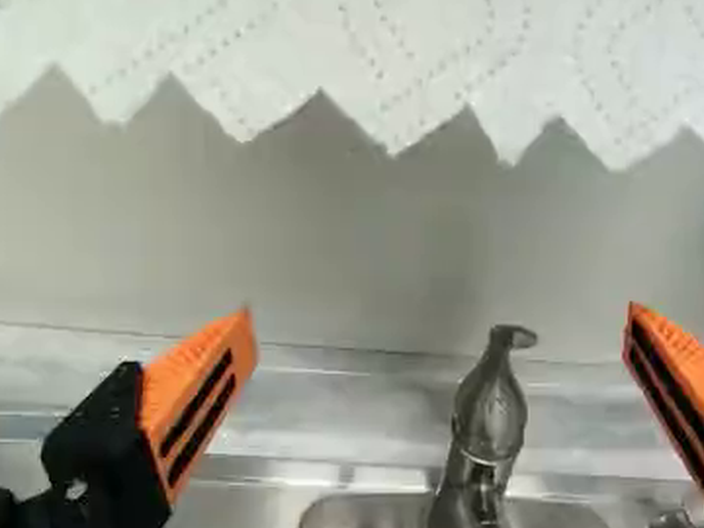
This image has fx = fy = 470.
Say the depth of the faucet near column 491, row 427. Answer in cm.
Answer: 28.2 centimetres
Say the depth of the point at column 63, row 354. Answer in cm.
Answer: 45.0 centimetres
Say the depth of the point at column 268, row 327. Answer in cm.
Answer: 42.9 centimetres
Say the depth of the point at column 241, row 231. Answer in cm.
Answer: 36.2 centimetres
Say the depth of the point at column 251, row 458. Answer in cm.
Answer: 47.1 centimetres
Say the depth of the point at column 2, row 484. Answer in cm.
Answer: 47.2 centimetres
